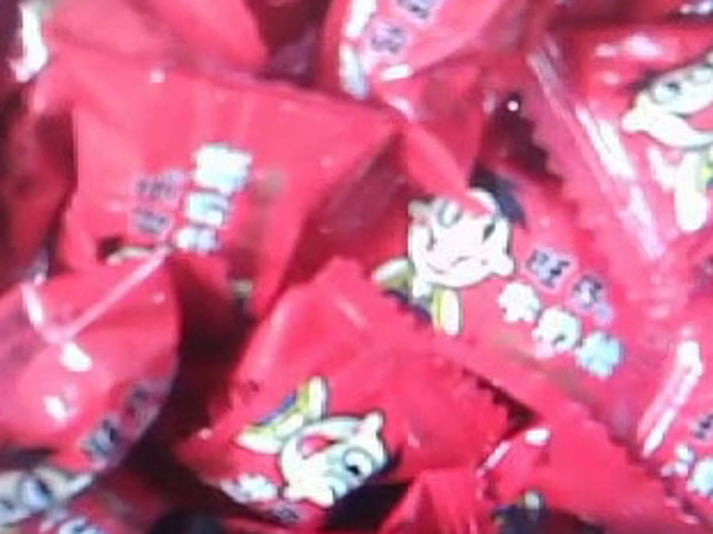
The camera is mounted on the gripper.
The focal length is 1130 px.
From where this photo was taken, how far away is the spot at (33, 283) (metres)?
0.106 metres.
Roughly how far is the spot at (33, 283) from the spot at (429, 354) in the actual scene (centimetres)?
Straight line: 3.8 centimetres.
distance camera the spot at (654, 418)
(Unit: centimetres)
Approximately 11.3 centimetres.
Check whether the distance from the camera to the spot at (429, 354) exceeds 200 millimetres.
no
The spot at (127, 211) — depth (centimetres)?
Close to 10.3 centimetres.
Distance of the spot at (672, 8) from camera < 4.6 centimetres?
no
